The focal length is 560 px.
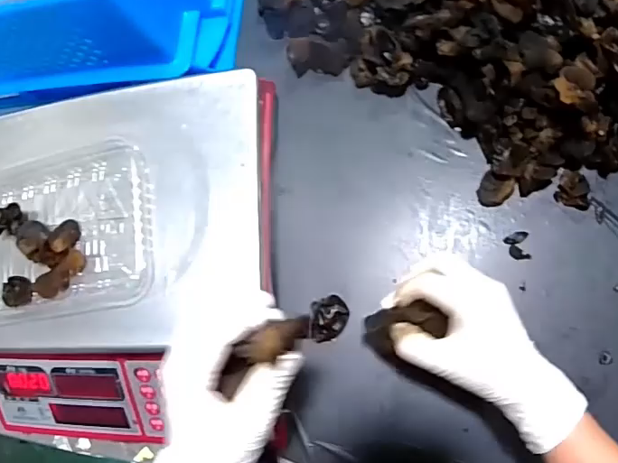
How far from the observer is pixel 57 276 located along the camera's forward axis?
15.88 inches

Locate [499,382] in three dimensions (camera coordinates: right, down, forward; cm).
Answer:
(13.1, 10.3, 35.6)

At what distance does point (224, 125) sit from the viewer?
42.3cm

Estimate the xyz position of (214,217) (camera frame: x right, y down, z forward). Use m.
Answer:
(-0.070, -0.011, 0.408)

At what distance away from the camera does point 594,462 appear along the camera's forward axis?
12.90 inches

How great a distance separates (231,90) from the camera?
0.43 m

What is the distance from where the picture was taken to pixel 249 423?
298 millimetres

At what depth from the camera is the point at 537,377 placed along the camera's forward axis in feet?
1.17

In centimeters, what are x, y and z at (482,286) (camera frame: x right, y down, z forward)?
(12.5, 3.9, 38.6)

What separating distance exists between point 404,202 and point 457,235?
0.06 meters

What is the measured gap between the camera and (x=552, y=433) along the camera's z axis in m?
0.34

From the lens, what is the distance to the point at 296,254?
1.660ft

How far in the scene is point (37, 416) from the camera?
46.3 centimetres
